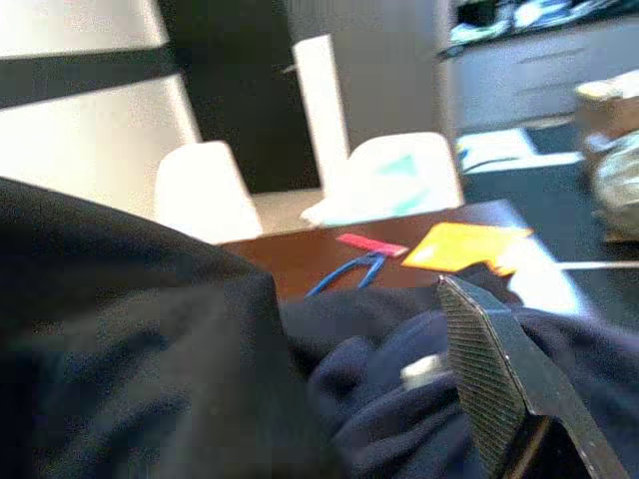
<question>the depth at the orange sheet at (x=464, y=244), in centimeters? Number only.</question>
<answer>58.2</answer>
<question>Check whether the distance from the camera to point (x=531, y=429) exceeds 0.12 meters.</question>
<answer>nope</answer>
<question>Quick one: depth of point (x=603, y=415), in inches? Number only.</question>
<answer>7.7</answer>
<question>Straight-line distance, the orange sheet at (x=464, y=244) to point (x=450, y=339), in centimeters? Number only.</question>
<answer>51.3</answer>
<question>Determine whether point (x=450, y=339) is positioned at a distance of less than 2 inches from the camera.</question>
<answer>nope</answer>
